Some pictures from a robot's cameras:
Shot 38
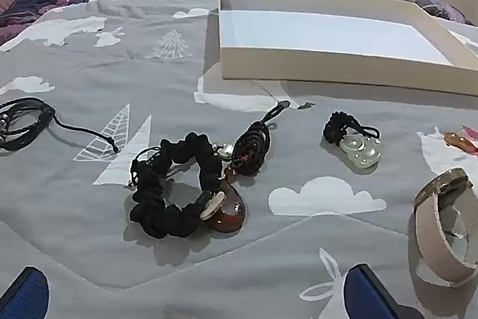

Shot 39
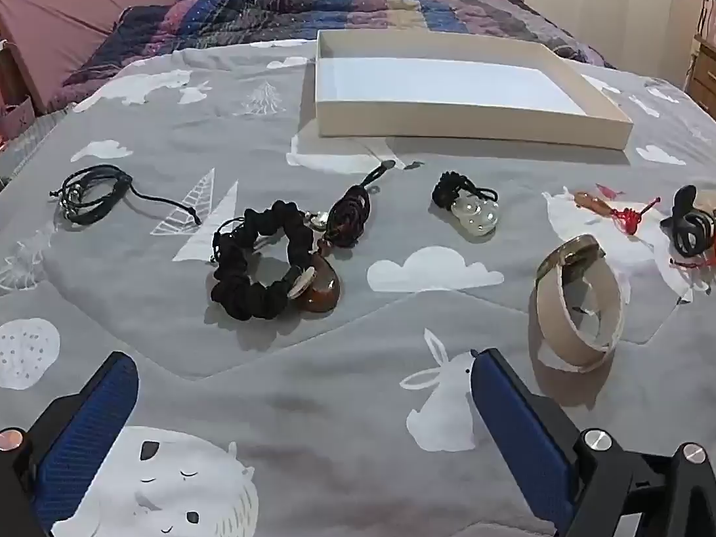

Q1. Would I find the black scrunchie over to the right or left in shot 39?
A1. Left.

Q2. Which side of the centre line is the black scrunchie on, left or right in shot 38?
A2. Left.

